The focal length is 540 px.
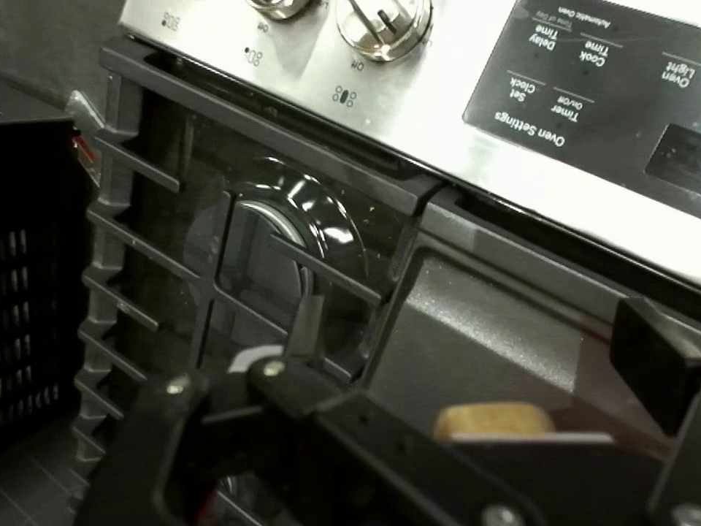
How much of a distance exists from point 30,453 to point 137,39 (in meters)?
0.58

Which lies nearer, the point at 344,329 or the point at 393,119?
the point at 393,119

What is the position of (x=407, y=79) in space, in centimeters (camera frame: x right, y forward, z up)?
(3.2, 29.7, 10.2)

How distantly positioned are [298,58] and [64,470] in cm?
63.3

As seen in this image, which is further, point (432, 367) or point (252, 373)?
point (432, 367)

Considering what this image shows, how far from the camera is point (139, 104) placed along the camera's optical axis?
394 mm

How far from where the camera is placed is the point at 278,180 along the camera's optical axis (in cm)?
35.1

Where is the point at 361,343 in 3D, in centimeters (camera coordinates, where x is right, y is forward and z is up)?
(0.7, 34.5, -5.2)

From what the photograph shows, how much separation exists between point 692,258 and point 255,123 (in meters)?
0.24

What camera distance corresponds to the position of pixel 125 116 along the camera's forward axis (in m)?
0.40

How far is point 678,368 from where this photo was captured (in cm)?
12.4

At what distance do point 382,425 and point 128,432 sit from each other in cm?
4.5

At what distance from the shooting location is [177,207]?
401mm

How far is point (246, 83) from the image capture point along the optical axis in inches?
13.39

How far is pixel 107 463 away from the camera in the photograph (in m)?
0.09

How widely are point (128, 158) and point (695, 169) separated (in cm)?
35.3

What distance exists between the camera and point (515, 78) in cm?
27.5

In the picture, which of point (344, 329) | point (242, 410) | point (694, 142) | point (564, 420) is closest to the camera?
point (242, 410)

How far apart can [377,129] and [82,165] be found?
0.37m

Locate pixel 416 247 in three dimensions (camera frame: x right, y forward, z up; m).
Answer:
(0.037, 0.295, 0.009)

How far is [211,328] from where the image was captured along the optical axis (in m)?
0.40

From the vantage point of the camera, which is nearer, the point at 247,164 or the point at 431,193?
the point at 431,193

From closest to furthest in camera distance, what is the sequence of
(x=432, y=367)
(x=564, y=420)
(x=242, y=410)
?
(x=242, y=410) < (x=564, y=420) < (x=432, y=367)
